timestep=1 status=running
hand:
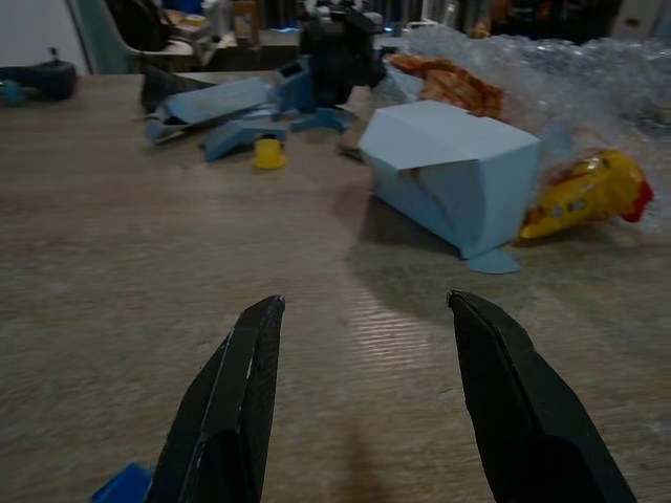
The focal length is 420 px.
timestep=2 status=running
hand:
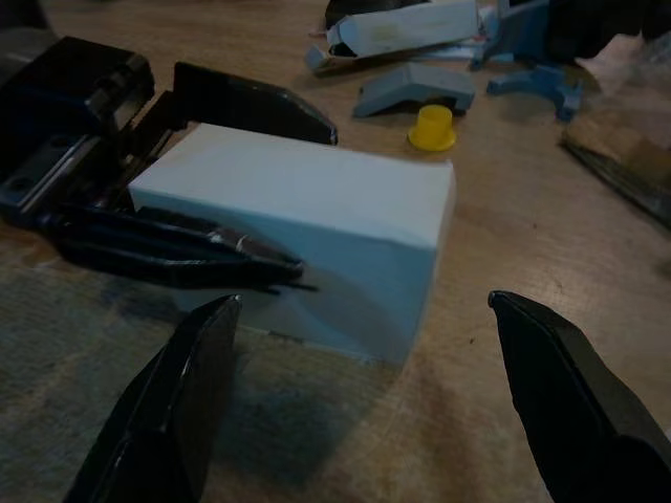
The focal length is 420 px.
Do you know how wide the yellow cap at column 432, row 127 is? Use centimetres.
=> 2.6
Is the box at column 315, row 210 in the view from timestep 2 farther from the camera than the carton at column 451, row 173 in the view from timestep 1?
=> No.
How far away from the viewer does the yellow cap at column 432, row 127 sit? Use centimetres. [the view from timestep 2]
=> 25.1
